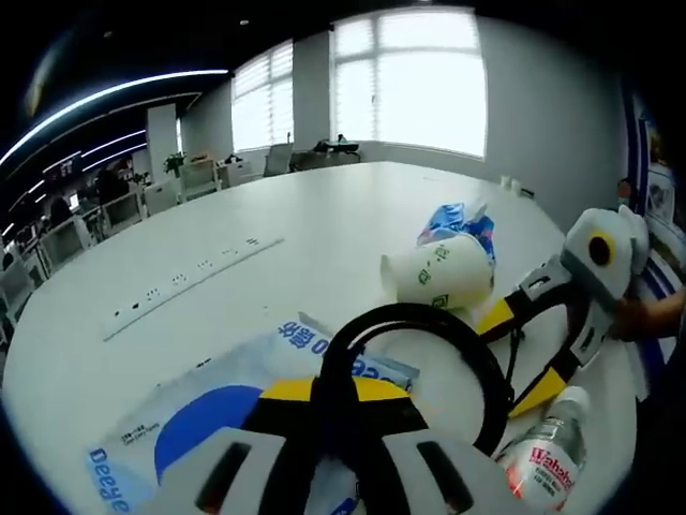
How far from the camera would you say the paper cup seen at (445, 274) is? (Unit: cm) Format: JSON
=> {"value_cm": 16.2}
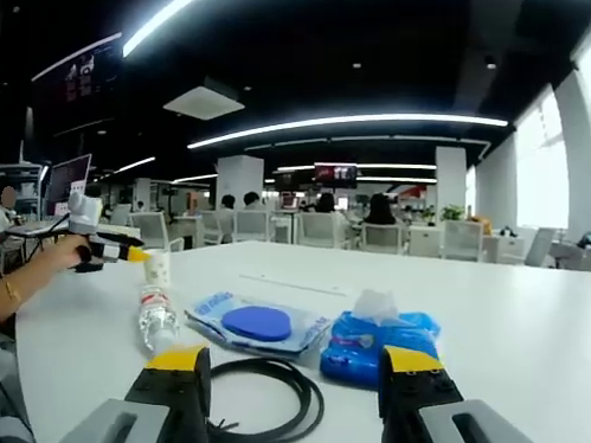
How far from the camera would you say pixel (160, 45) is? (Unit: cm) Format: JSON
=> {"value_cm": 211.7}
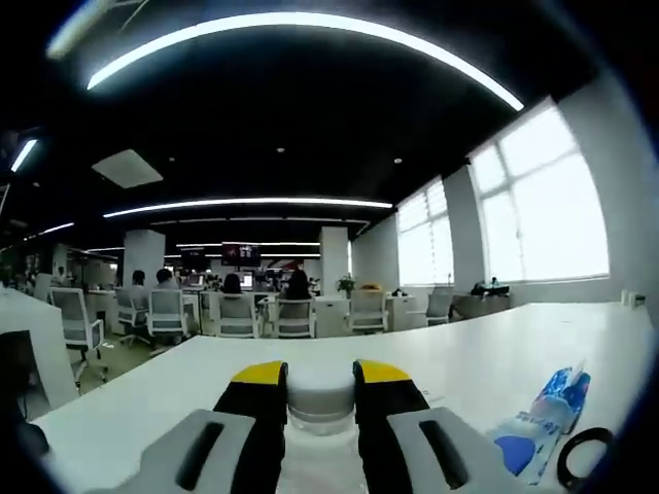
How far from the camera would you say pixel (375, 302) is? (Unit: cm) Format: JSON
=> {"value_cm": 283.2}
